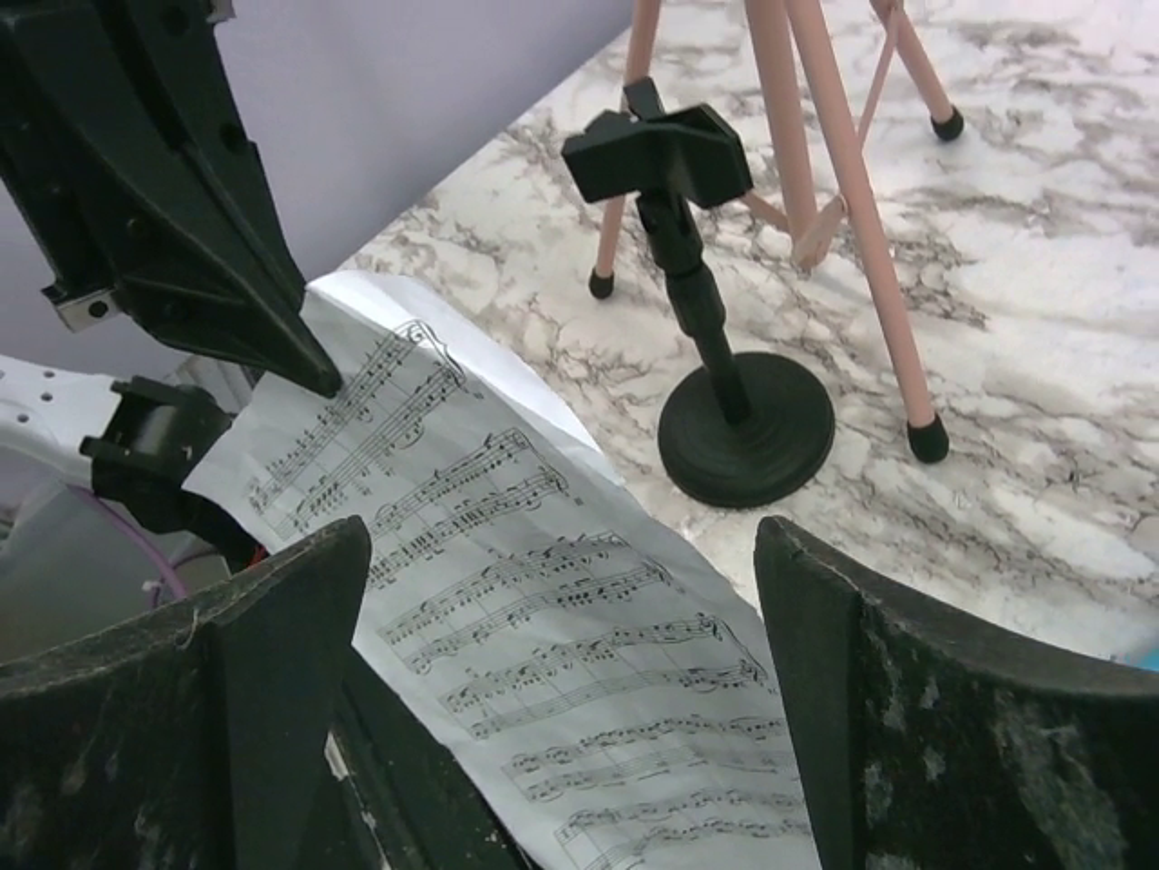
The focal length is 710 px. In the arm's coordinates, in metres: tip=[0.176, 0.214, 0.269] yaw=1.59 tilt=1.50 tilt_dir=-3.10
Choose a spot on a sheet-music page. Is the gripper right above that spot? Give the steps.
Sheet-music page: pixel (562, 638)
Going straight down, the gripper lands at: (682, 672)
Offset right in the image ≈ -0.041 m
Offset up in the image ≈ 0.016 m
Image right, in the arm's axes = (cos(yaw), sin(yaw)) = (cos(1.59), sin(1.59)) = (-0.019, 1.000)
Image up, in the arm's axes = (-sin(yaw), cos(yaw)) = (-1.000, -0.019)
Move = offset right × image right + offset up × image up = -0.041 × (-0.019, 1.000) + 0.016 × (-1.000, -0.019) = (-0.015, -0.041) m
Target = tip + move = (0.176, 0.214) + (-0.015, -0.041) = (0.161, 0.173) m
Length of the move = √((-0.015)² + (-0.041)²) = 0.044 m
Lined up (within 0.02 m)? 0.044 ≥ 0.02, so no
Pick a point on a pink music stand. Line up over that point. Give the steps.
Pink music stand: pixel (846, 136)
Going straight down, the gripper lands at: (682, 672)
Offset right in the image ≈ 0.099 m
Offset up in the image ≈ 0.223 m
Image right, in the arm's axes = (cos(yaw), sin(yaw)) = (cos(1.59), sin(1.59)) = (-0.019, 1.000)
Image up, in the arm's axes = (-sin(yaw), cos(yaw)) = (-1.000, -0.019)
Move = offset right × image right + offset up × image up = 0.099 × (-0.019, 1.000) + 0.223 × (-1.000, -0.019) = (-0.225, 0.095) m
Target = tip + move = (0.176, 0.214) + (-0.225, 0.095) = (-0.049, 0.309) m
Length of the move = √((-0.225)² + 0.095²) = 0.244 m
Lined up before moving (within 0.02 m)? 0.244 ≥ 0.02, so no
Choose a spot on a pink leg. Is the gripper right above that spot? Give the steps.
Pink leg: pixel (645, 44)
Going straight down, the gripper lands at: (682, 672)
Offset right in the image ≈ 0.019 m (measured parallel to the ground, though from here the point appears left of the landing spot)
Offset up in the image ≈ 0.320 m
Image right, in the arm's axes = (cos(yaw), sin(yaw)) = (cos(1.59), sin(1.59)) = (-0.019, 1.000)
Image up, in the arm's axes = (-sin(yaw), cos(yaw)) = (-1.000, -0.019)
Move = offset right × image right + offset up × image up = 0.019 × (-0.019, 1.000) + 0.320 × (-1.000, -0.019) = (-0.320, 0.013) m
Target = tip + move = (0.176, 0.214) + (-0.320, 0.013) = (-0.144, 0.227) m
Length of the move = √((-0.320)² + 0.013²) = 0.320 m
Lined up (within 0.02 m)? 0.320 ≥ 0.02, so no
